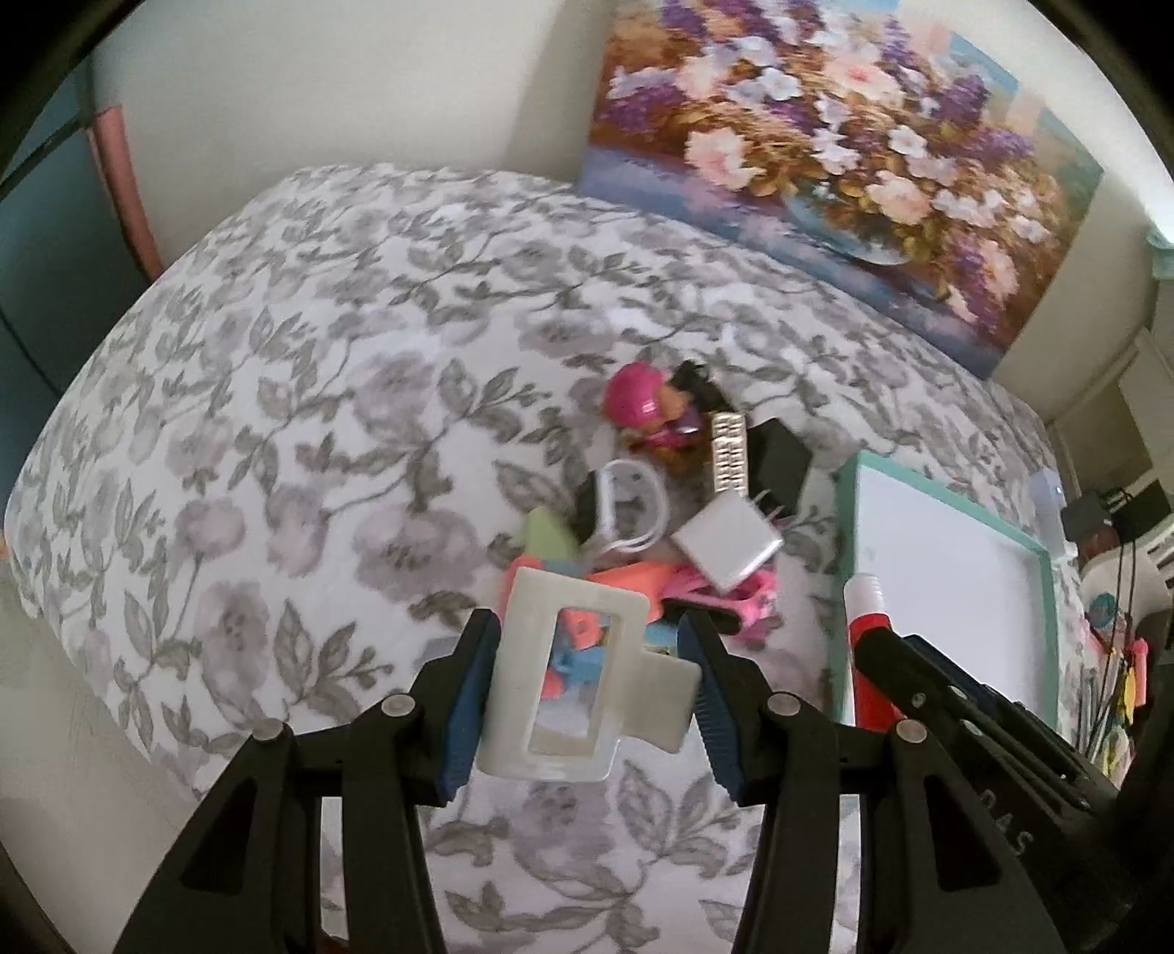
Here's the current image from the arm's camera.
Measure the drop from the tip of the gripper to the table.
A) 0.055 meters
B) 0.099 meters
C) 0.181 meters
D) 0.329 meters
B) 0.099 meters
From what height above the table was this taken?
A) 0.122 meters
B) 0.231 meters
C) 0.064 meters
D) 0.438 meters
B) 0.231 meters
